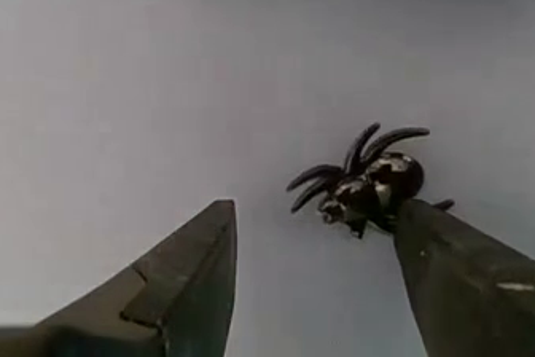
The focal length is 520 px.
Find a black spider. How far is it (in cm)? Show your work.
Pixel: (365, 190)
Opposite edges: (303, 172), (420, 186)
Apparent size = sqrt((420 - 303)^2 + (186 - 172)^2) = 118 px
Actual size ≈ 2.6 cm
Distance = focal length * actual size / apparent size = 520 * 2.6 / 118 = 11.5 cm
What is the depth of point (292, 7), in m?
0.118
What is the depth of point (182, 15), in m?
0.124
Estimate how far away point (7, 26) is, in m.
0.134
